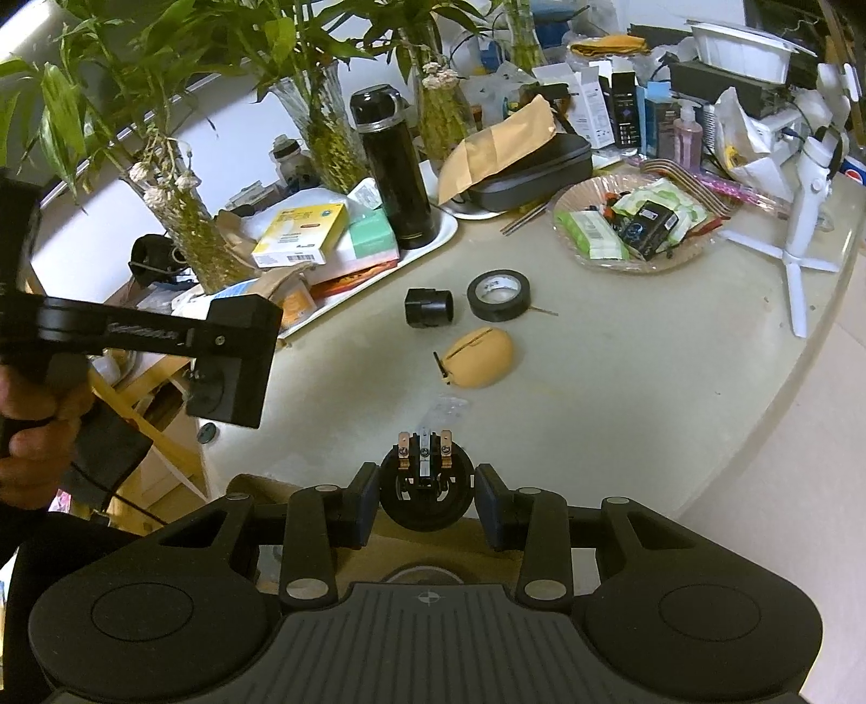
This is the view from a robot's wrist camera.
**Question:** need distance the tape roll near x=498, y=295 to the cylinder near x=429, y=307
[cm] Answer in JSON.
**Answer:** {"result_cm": 8.8}

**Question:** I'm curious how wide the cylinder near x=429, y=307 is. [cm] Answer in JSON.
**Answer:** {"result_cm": 5.3}

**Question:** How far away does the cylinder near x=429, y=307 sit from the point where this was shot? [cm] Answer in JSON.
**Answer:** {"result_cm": 43.1}

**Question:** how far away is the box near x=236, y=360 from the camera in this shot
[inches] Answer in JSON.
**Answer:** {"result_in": 8.1}

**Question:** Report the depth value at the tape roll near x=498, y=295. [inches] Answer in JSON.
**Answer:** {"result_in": 18.1}

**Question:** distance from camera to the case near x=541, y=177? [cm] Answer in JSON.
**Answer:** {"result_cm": 50.6}

